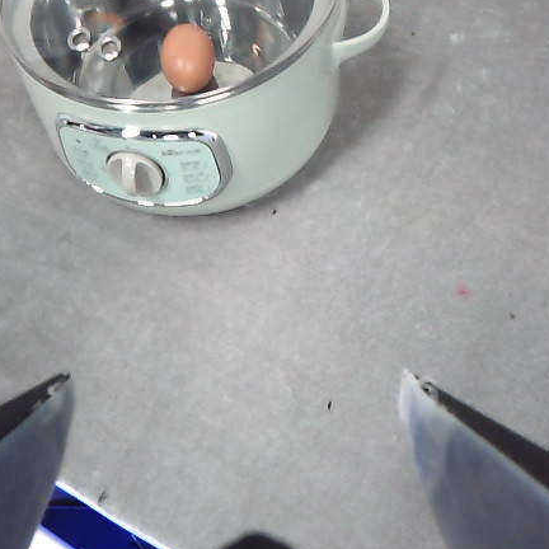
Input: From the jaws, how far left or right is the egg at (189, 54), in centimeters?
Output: 4.4 to the left
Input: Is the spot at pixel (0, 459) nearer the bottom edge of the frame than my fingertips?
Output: yes
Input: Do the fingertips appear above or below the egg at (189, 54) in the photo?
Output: below
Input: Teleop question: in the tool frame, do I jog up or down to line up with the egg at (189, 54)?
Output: up
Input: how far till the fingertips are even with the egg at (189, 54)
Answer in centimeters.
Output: 35.3
